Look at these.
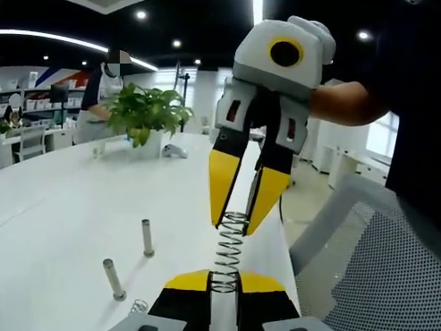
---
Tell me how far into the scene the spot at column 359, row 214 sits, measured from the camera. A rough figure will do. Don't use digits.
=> Twenty-one centimetres.
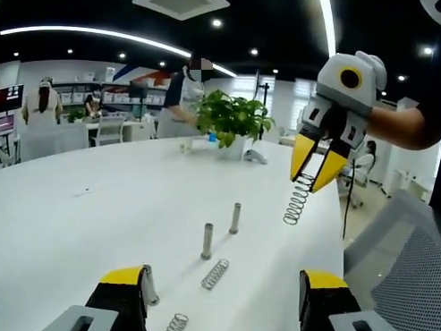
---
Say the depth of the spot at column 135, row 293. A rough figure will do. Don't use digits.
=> Seven centimetres.
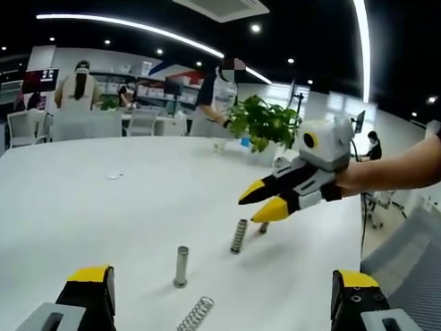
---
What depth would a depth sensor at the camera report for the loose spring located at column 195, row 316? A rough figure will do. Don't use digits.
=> Fifteen centimetres.
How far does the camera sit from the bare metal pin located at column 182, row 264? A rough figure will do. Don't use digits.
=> Eighteen centimetres.
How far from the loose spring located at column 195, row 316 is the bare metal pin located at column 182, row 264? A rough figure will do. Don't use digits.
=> Six centimetres.
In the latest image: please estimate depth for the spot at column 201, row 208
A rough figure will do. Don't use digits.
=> Thirty-nine centimetres.
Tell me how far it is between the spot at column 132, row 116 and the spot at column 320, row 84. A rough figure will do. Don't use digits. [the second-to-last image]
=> Four hundred fifty-five centimetres.
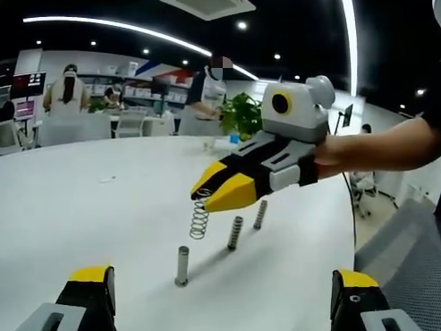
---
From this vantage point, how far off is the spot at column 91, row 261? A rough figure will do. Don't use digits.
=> Nineteen centimetres.
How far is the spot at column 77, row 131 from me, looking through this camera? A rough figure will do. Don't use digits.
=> Ninety-one centimetres.
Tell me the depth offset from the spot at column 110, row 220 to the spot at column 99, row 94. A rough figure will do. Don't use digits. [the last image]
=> Three hundred fifty-nine centimetres.
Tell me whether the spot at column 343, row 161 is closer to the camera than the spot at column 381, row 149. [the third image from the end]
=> Yes.
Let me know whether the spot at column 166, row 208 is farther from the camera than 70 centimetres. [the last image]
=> No.
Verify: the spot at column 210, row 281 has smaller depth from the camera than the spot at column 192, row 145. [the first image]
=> Yes.
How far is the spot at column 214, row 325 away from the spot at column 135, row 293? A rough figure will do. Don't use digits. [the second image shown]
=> Thirteen centimetres.
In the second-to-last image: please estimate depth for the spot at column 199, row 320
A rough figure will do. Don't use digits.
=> Fifteen centimetres.
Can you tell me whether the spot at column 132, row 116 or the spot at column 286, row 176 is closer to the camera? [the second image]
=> The spot at column 286, row 176.
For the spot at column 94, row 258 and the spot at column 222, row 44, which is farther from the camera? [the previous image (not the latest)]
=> The spot at column 222, row 44.
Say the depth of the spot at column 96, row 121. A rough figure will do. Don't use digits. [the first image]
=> One hundred sixteen centimetres.
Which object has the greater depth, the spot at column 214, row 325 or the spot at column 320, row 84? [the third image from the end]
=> The spot at column 320, row 84.
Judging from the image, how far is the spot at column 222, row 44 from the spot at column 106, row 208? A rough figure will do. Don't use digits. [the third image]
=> Four hundred eighty-three centimetres.
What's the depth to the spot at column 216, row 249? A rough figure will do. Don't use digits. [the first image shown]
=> Twenty-eight centimetres.
